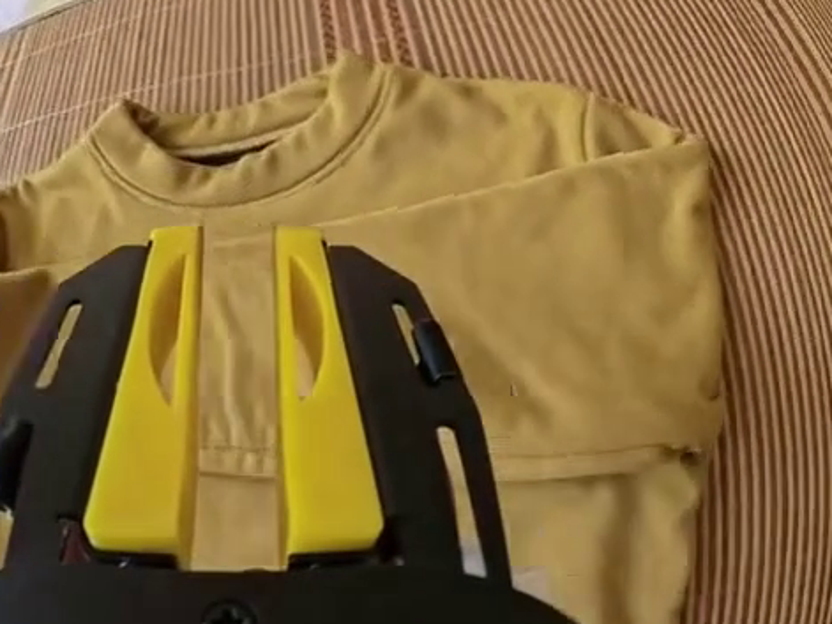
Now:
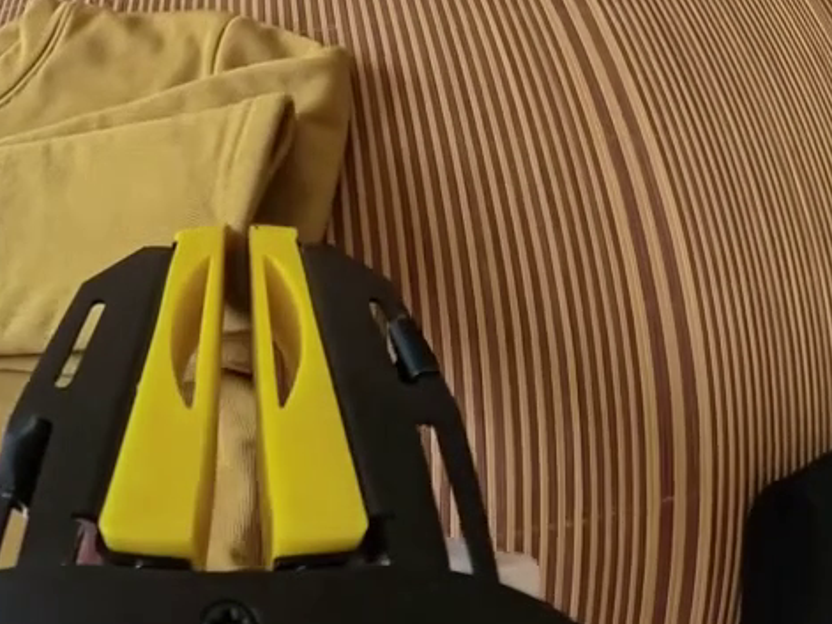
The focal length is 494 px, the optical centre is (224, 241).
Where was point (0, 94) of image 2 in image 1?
[318, 165]
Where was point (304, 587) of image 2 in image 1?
on the gripper
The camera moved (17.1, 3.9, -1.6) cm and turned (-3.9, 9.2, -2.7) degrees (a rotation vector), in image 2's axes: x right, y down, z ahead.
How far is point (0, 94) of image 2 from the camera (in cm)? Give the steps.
Same point in image 1: (318, 165)
Lens distortion: too large to triangulate
Depth ≈ 32.2 cm
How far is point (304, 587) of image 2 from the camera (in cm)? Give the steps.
Same point in image 1: it moves with the camera, so can't triangulate
Depth ≈ 4.7 cm
